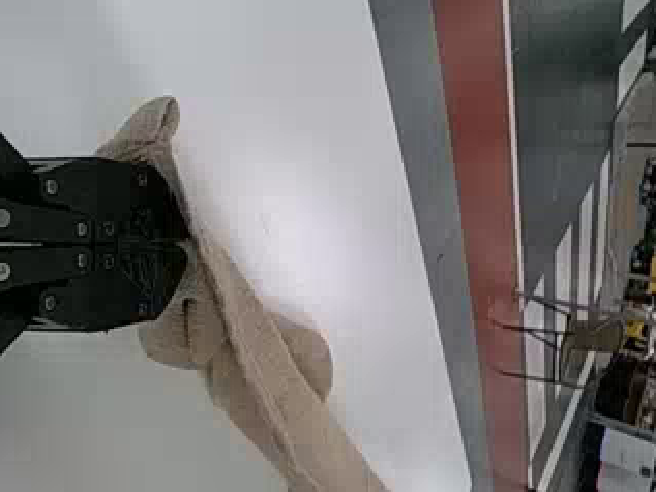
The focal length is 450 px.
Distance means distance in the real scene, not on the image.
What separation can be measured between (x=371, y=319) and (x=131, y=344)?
0.286m

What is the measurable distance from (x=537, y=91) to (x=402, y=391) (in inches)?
129.63

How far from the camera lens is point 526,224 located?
3489 mm

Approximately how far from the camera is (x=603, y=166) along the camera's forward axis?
5.387 m

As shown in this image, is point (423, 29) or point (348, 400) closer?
point (348, 400)

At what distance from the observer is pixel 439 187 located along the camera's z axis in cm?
230.6

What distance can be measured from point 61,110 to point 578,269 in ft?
18.959

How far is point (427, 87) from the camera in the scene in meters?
2.073

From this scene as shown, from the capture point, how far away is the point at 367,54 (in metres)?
0.442

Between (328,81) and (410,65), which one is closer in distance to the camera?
(328,81)

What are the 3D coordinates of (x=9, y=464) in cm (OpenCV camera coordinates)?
(-18.0, 12.3, 25.5)

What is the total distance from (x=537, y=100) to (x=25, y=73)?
11.910 ft

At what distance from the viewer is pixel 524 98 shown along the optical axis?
3073 millimetres

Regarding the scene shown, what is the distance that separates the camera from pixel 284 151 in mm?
380

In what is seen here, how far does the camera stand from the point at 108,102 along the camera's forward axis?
10.57 inches

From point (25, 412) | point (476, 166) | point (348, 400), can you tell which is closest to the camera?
point (25, 412)

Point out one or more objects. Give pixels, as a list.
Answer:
- towel (255, 375)

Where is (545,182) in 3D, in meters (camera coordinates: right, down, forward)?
(1.827, -0.531, 3.711)
